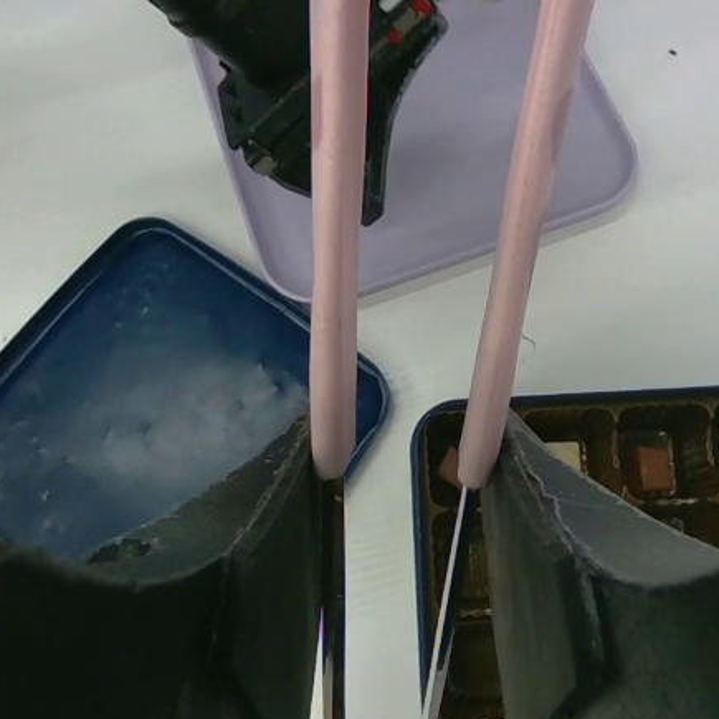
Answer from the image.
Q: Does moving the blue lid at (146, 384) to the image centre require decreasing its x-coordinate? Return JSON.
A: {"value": "no"}
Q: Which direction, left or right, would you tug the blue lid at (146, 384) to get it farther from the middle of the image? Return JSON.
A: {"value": "left"}
